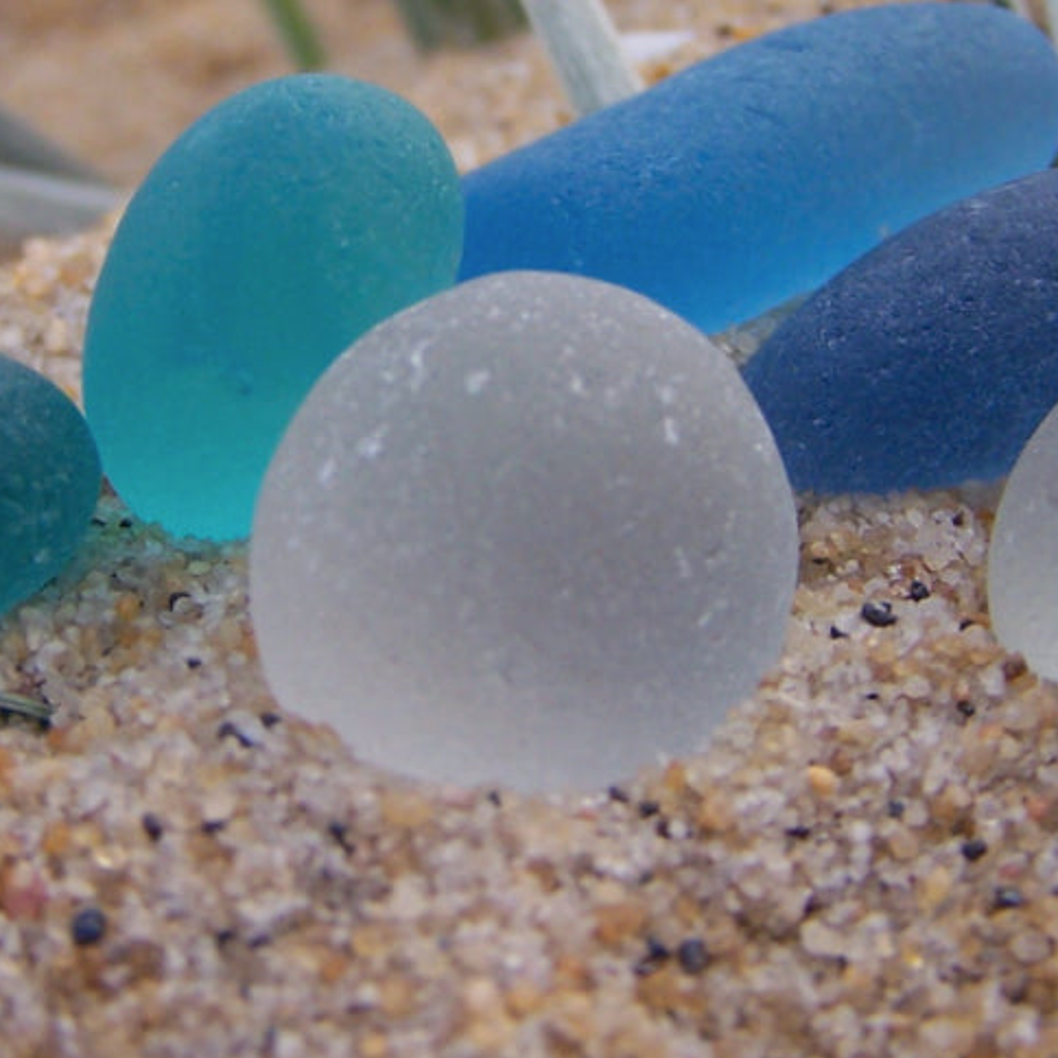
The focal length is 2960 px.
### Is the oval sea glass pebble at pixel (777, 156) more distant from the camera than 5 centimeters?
Yes

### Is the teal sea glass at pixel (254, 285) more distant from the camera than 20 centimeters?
No

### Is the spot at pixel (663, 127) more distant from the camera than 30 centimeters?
No

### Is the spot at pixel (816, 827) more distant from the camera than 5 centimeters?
Yes

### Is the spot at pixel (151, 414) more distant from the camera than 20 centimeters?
No

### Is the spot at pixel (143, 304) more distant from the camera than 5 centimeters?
Yes

